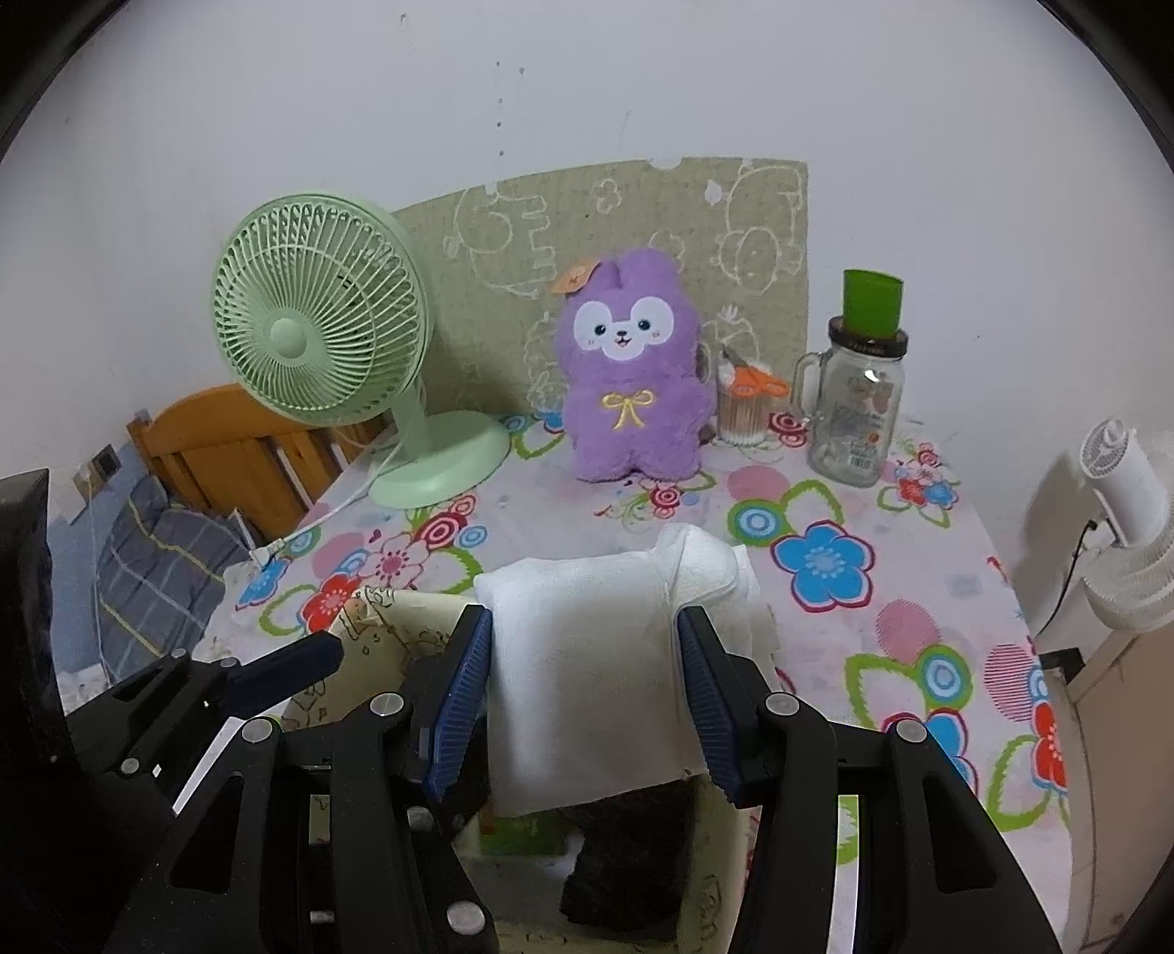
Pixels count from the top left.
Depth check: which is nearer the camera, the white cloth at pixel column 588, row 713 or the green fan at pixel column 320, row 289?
The white cloth.
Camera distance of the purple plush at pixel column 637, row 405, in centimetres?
~37.9 centimetres.
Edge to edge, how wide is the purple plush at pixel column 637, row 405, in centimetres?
~11.9 centimetres.
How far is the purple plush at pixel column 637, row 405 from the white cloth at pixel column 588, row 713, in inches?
~12.1 inches.
